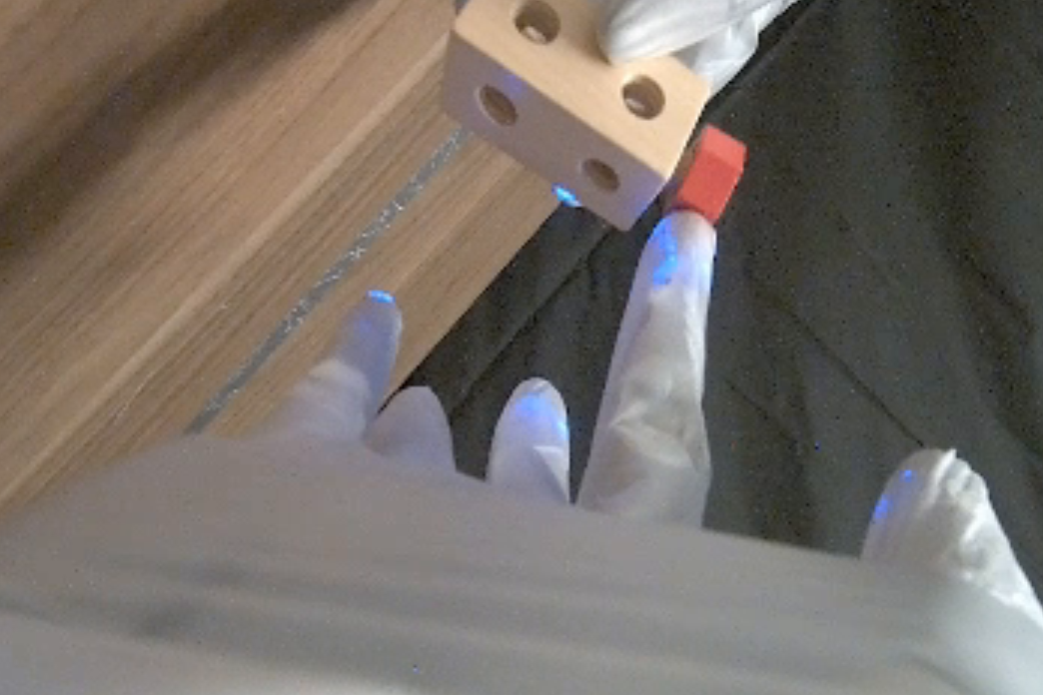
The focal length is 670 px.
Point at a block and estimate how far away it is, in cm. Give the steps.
Position in the image: (594, 118)
Endpoints: (460, 13), (675, 167)
Span in the image = √((675 − 460)² + (167 − 13)²) = 264 px
Real span ≈ 5.8 cm
Depth = focal length × real span ÷ span in the image = 670 × 5.8 ÷ 264 = 14.7 cm
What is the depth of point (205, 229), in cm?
28.0
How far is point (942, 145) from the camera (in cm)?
71.4
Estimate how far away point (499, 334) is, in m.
0.65
